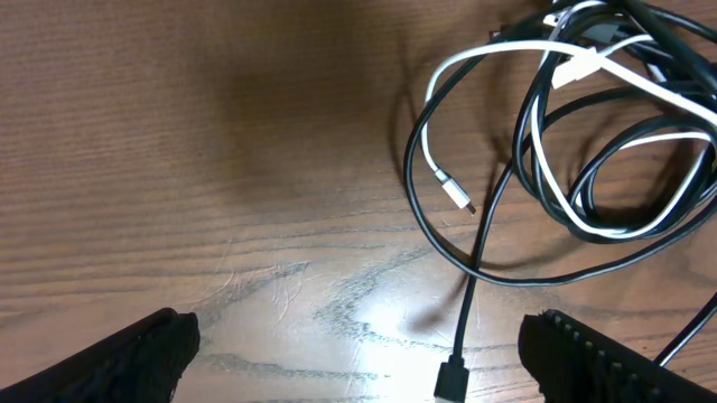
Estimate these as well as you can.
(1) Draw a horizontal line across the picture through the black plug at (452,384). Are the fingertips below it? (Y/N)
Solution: N
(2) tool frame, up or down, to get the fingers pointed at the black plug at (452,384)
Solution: Down
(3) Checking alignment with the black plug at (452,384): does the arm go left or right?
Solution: Right!
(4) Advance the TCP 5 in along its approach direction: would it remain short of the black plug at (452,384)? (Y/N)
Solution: N
